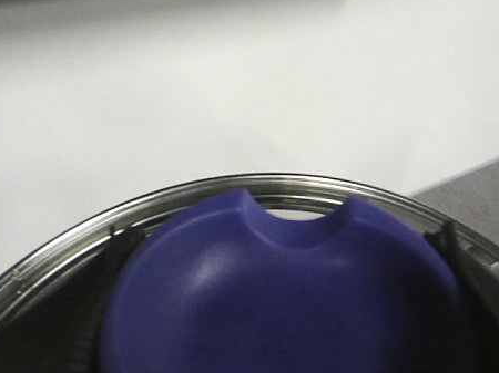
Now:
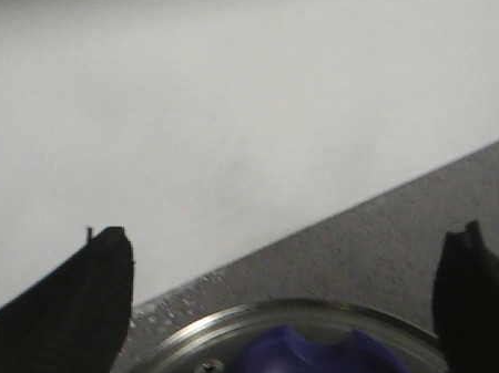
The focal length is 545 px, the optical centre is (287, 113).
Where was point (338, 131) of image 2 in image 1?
[362, 143]
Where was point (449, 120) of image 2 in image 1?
[464, 134]
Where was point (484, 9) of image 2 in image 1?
[497, 33]
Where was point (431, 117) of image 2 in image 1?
[448, 132]
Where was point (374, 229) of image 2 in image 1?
hidden
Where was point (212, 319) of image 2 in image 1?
moved
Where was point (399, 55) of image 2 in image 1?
[419, 75]
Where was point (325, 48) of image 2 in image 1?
[351, 68]
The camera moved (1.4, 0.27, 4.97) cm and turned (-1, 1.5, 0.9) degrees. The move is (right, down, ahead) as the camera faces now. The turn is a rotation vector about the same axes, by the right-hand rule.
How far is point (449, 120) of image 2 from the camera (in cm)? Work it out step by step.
Match in image 1: (464, 134)
Lens distortion: small
Corrected for the turn = (464, 134) rotated by (1, -1.5, -0.9) degrees = (449, 122)
Parallax in y = 122 - 120 = 2 px, too small to triangulate
Depth by eye ≈ 58.4 cm
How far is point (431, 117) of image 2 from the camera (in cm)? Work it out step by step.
Match in image 1: (448, 132)
Lens distortion: small
Corrected for the turn = (448, 132) rotated by (1, -1.5, -0.9) degrees = (433, 120)
Parallax in y = 120 - 117 = 3 px, too small to triangulate
Depth by eye ≈ 56.6 cm
